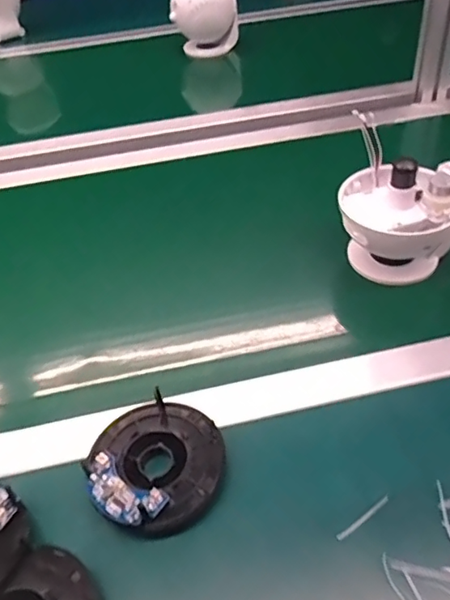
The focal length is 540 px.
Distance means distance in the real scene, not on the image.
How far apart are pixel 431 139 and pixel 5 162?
0.644 metres

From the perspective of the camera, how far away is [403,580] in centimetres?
34.8

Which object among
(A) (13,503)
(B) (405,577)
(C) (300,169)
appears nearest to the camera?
(B) (405,577)

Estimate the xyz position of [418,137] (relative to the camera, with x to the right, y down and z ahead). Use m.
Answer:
(0.303, -0.256, 0.840)

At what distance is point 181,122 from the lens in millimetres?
861

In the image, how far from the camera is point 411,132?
836 millimetres

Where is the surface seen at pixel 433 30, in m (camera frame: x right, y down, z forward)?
(0.301, -0.390, 0.772)

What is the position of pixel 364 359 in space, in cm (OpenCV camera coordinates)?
(12.6, 5.3, 48.2)

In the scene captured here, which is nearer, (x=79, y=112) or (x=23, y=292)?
(x=23, y=292)

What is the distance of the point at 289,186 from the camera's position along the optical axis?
79.9 centimetres

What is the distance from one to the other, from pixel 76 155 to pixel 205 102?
420 mm

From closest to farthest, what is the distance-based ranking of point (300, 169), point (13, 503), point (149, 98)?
point (13, 503), point (300, 169), point (149, 98)

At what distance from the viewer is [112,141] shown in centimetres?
81.2

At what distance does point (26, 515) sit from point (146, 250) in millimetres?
490

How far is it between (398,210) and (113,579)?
40.6 centimetres

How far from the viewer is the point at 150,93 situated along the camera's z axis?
114.5 centimetres

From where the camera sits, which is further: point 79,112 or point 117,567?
point 79,112

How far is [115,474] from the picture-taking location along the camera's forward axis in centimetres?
39.2

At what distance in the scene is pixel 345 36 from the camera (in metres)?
1.130

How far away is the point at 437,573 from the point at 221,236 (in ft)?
1.869

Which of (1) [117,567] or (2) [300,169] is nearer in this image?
(1) [117,567]

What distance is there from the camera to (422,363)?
1.558ft

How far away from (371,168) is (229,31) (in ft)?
1.962
